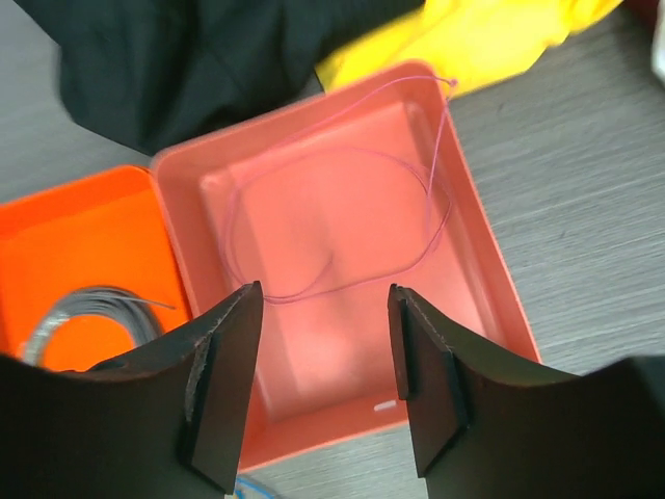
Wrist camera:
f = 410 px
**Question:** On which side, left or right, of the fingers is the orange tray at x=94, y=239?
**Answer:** Left.

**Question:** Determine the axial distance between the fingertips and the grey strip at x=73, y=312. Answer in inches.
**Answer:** Approximately 3.2 inches.

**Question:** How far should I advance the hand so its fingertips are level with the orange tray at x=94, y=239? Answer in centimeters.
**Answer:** Approximately 13.0 centimeters.

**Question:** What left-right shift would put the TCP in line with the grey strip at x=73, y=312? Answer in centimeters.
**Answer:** Left: 20.2 centimeters.

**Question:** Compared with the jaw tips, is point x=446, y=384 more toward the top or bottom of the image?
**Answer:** Bottom.

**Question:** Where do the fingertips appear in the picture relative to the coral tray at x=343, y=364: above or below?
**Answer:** Above.

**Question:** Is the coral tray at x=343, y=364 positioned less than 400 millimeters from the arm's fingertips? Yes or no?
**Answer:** Yes.

